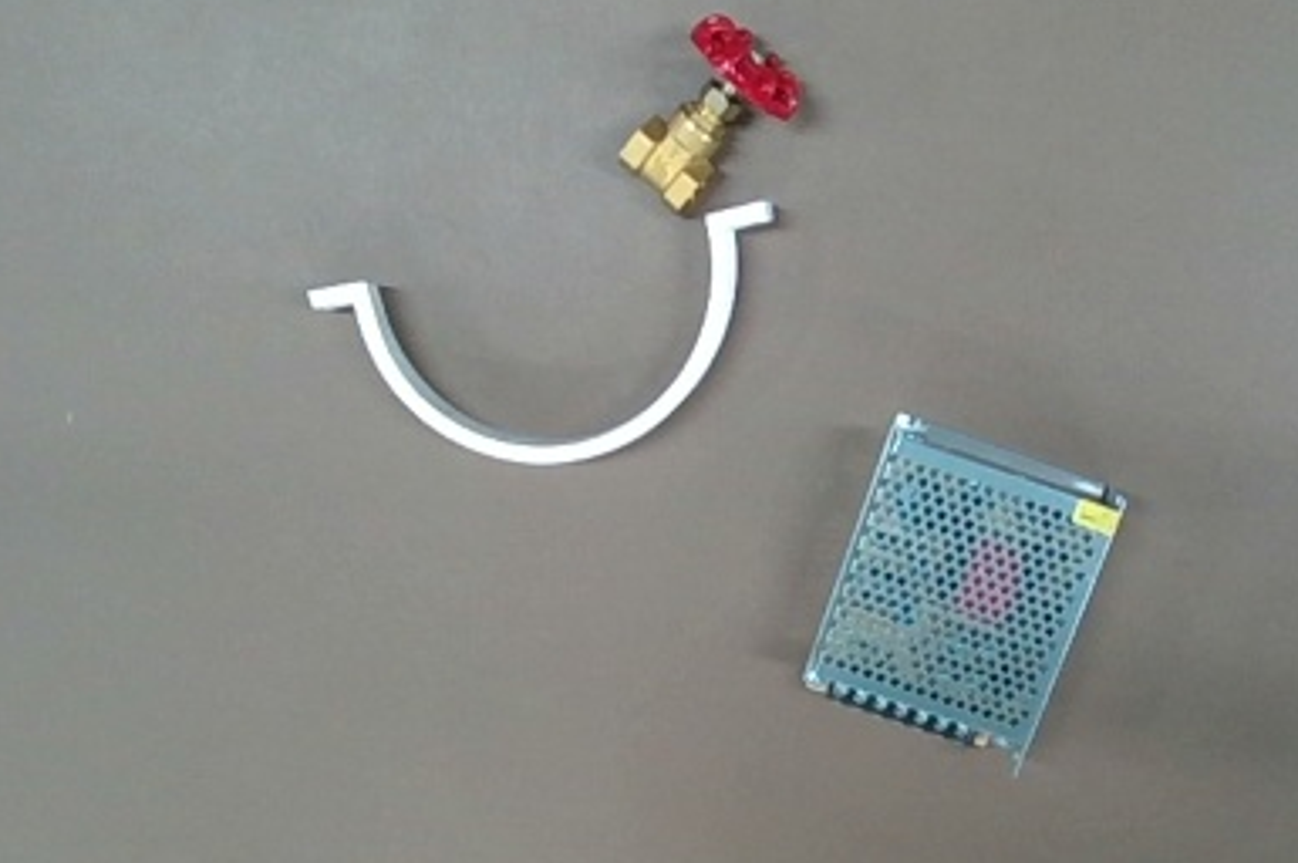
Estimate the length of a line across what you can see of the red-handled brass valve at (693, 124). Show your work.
True span ≈ 6.9 cm
Opposite edges: (645, 177), (761, 51)
Span in the image = √((761 − 645)² + (177 − 51)²) = 171 px
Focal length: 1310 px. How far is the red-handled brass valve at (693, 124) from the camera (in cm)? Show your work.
Depth = focal length × true span ÷ span in the image = 1310 × 6.9 ÷ 171 = 52.9 cm
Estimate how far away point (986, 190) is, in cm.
55.2
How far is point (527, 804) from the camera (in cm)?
61.7
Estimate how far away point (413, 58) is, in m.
0.549
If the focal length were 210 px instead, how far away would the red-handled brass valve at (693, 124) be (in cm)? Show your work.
Depth = focal length × true span ÷ span in the image = 210 × 6.9 ÷ 171 = 8.5 cm
